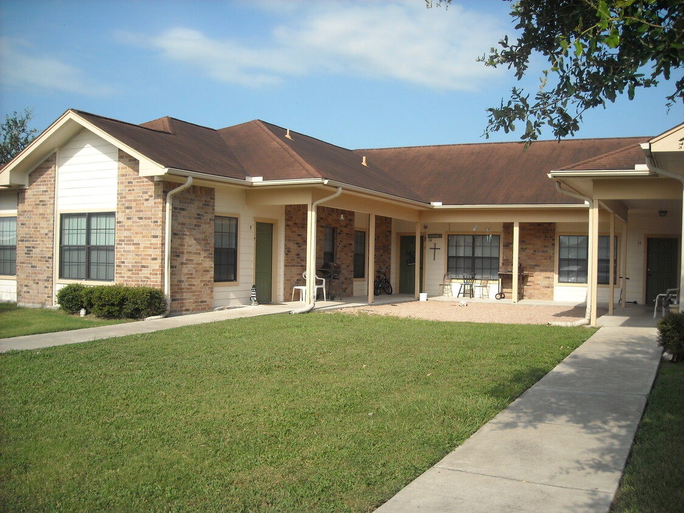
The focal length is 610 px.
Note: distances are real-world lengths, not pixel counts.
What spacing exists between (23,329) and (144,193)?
3.73 m

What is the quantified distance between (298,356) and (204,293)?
19.3ft

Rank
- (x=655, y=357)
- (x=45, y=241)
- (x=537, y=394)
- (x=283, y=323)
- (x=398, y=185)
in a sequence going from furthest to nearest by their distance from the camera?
1. (x=398, y=185)
2. (x=45, y=241)
3. (x=283, y=323)
4. (x=655, y=357)
5. (x=537, y=394)

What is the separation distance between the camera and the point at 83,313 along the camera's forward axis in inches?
518

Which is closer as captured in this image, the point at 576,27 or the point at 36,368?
the point at 576,27

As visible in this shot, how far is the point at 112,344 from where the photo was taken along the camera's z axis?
9.30m

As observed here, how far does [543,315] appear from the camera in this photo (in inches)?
602

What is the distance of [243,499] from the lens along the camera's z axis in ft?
12.9

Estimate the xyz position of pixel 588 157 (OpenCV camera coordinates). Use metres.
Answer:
(7.98, -3.19, 19.66)

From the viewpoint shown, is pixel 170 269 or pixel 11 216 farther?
pixel 11 216

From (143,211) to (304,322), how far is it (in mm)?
4259

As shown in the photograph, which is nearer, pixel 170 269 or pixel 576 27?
pixel 576 27

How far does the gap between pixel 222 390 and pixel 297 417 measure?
1301 mm

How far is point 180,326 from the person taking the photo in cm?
1139

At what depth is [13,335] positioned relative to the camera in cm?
1034

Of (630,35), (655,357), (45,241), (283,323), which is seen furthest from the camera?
(45,241)

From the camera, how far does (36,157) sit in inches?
582

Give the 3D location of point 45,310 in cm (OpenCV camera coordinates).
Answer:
(-697, 126, 1428)

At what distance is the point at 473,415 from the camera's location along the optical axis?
5.92 metres

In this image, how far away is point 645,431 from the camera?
5.47 m

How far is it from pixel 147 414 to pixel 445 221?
49.8 ft

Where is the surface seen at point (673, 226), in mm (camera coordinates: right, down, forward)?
(9624, -872, 17625)

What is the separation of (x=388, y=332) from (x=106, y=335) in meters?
4.94
